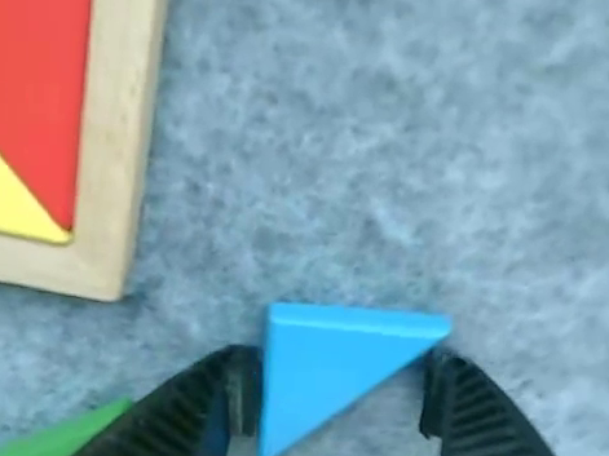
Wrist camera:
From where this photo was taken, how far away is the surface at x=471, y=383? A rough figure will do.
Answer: 10 centimeters
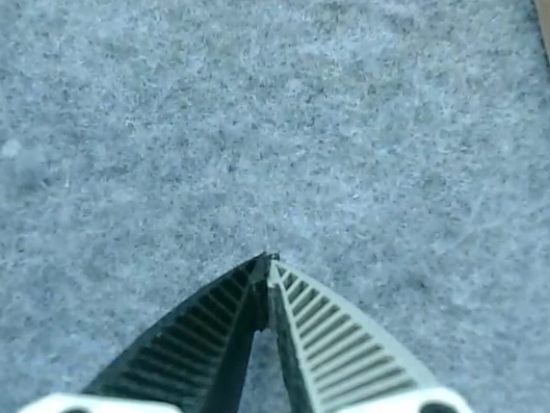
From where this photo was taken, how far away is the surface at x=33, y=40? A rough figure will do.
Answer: 14 centimeters
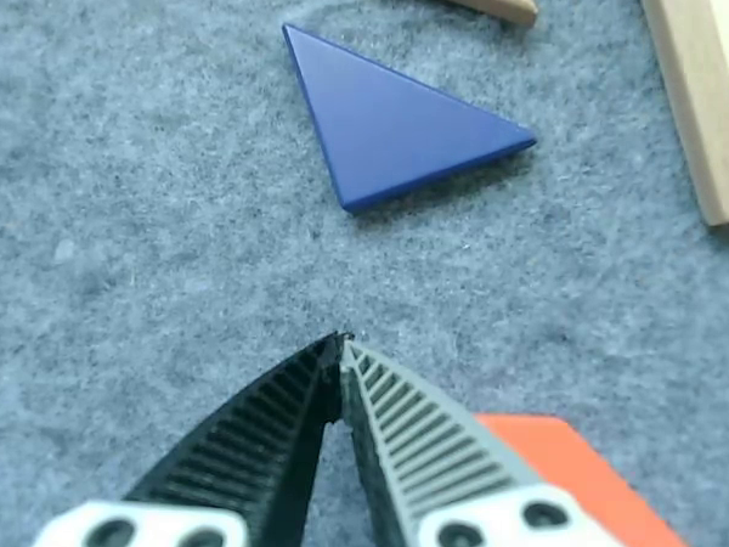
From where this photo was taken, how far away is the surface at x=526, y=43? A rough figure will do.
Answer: 13 centimeters
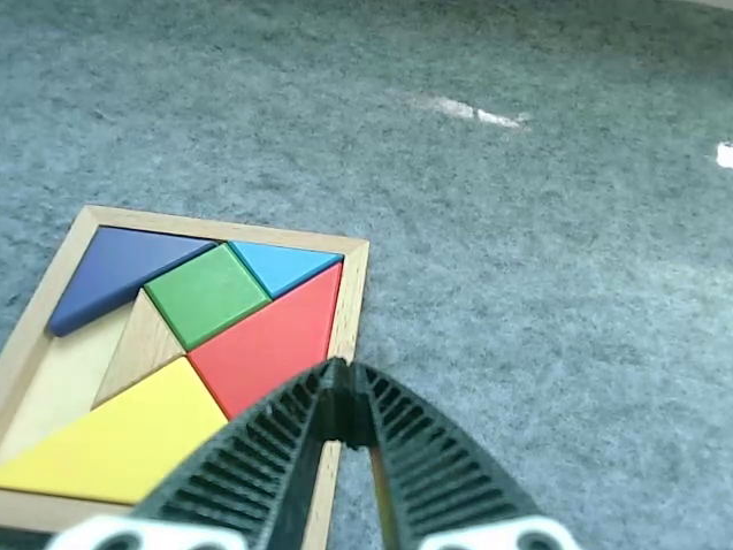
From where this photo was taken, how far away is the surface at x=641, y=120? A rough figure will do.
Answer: 28 centimeters
